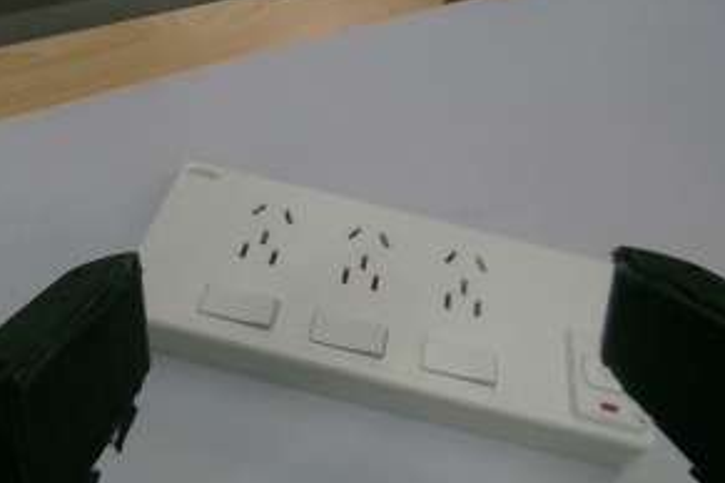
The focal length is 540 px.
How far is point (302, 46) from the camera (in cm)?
36.3
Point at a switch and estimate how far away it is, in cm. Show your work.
Location: (464, 362)
Endpoints: (424, 350), (497, 368)
Size in pixels = √((497 − 424)² + (368 − 350)²) = 75 px
Real size ≈ 2.9 cm
Distance from the camera = focal length × real size / size in pixels = 540 × 2.9 / 75 = 20.9 cm
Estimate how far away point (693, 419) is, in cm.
7.7
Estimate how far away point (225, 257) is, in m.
0.23
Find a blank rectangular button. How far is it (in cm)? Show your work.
Location: (357, 337)
Endpoints: (311, 325), (384, 341)
Size in pixels = √((384 − 311)² + (341 − 325)²) = 75 px
Real size ≈ 2.9 cm
Distance from the camera = focal length × real size / size in pixels = 540 × 2.9 / 75 = 20.9 cm
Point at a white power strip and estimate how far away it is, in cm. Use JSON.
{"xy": [387, 309], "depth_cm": 22.0}
